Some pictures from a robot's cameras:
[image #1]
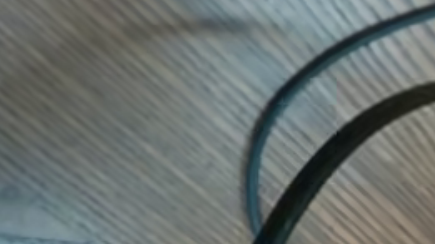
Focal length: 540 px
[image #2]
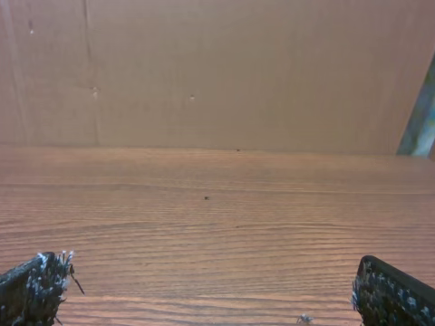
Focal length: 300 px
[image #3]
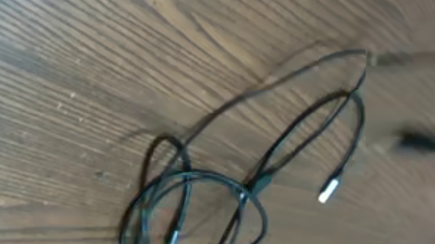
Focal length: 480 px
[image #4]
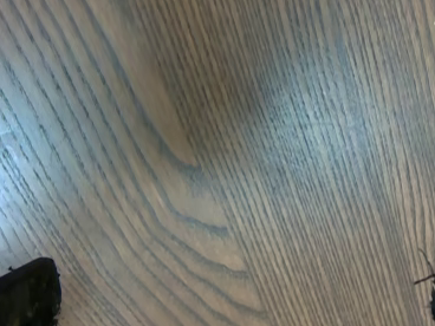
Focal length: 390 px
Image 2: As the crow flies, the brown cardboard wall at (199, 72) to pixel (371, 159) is 40.4 cm.
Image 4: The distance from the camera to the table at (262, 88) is 19.0 cm.
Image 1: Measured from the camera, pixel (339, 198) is 20.0 cm away.
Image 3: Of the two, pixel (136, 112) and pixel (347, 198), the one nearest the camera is pixel (136, 112).
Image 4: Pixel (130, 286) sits 22.1 cm from the camera.
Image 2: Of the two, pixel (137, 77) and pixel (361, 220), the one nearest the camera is pixel (361, 220).
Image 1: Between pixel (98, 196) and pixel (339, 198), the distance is 8.7 cm.
